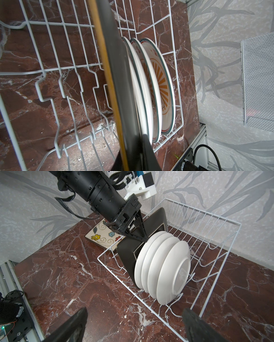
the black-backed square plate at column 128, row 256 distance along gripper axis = 16 centimeters.
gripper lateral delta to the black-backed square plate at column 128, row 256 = Left: 1 centimeter.
